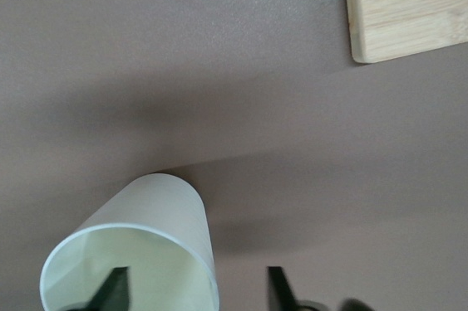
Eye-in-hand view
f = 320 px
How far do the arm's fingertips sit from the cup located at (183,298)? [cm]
1.5 cm
